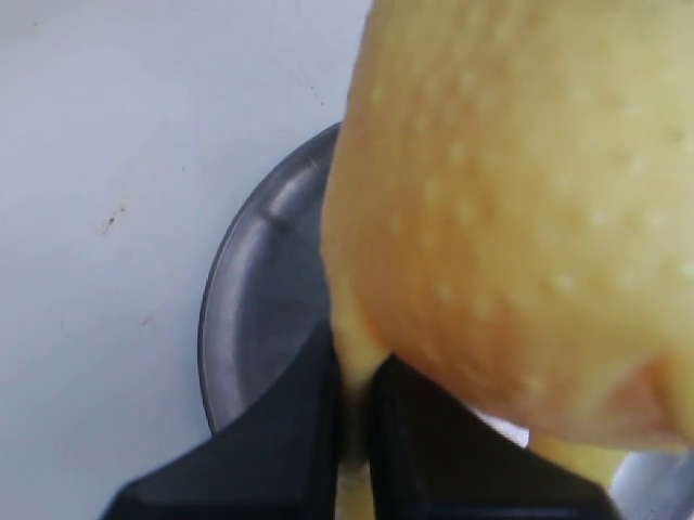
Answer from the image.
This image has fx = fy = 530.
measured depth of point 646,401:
0.073 meters
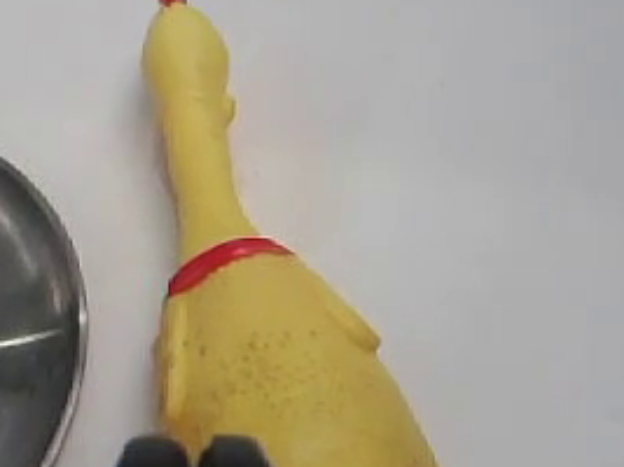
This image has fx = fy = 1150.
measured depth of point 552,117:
0.517 meters
